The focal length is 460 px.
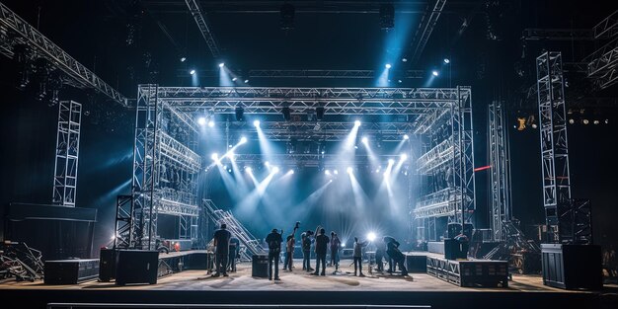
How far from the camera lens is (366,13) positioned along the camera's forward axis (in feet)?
56.4

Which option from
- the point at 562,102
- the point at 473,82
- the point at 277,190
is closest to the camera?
the point at 562,102

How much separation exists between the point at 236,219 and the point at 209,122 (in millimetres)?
8738

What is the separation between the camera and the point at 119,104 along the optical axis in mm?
20750

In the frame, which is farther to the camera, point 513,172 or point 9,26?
point 513,172

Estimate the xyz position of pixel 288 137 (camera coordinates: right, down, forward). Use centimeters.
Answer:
(-129, -107, 2898)

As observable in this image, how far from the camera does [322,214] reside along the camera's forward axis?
32812 millimetres

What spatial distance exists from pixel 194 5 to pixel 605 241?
2091 cm

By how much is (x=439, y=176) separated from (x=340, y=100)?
7.85 meters

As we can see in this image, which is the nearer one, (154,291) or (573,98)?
(154,291)

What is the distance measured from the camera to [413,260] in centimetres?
1822

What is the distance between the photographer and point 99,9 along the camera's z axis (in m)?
16.4

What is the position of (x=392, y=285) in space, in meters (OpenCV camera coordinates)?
(2.34, 3.69, 12.78)

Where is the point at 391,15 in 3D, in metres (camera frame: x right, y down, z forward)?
(2.50, -4.22, 13.79)

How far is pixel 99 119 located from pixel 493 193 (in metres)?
17.5

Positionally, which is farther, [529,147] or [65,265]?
[529,147]

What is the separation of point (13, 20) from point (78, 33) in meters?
4.14

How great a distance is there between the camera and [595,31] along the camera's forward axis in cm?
1706

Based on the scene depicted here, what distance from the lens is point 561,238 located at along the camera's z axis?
12781 millimetres

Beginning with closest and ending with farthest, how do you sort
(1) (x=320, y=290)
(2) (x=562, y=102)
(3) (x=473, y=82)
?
(1) (x=320, y=290) → (2) (x=562, y=102) → (3) (x=473, y=82)

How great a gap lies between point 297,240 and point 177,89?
53.1 ft

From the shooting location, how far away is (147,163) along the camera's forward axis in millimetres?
20328

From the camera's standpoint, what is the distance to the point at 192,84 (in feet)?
75.3
